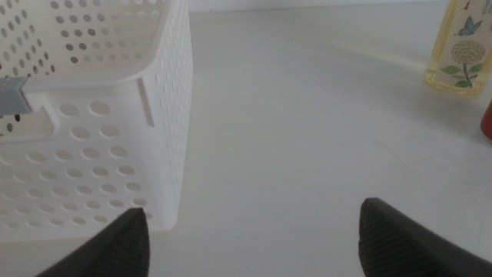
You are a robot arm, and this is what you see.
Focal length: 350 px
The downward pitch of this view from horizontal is 41°.
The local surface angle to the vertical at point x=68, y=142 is 3°.
